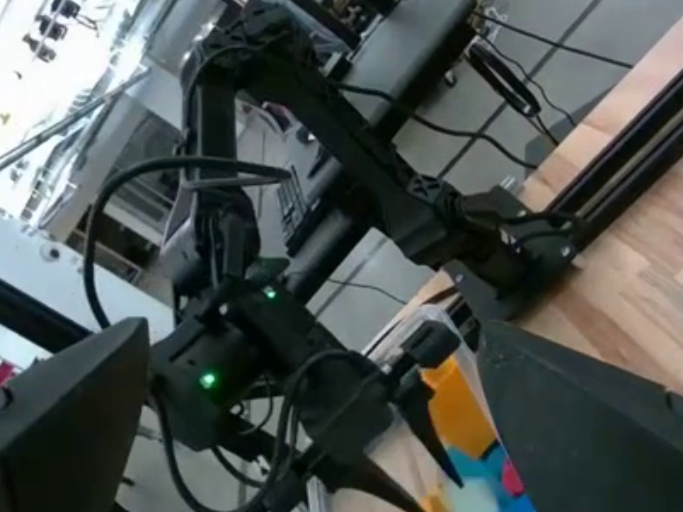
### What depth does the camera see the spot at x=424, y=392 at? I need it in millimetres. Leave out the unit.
396

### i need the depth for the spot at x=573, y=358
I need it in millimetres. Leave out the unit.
92

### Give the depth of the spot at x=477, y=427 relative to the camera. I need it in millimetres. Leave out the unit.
505

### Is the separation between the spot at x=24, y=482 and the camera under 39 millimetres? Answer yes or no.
No

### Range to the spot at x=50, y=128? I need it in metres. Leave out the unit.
3.689

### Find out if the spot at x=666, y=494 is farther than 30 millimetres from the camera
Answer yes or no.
Yes

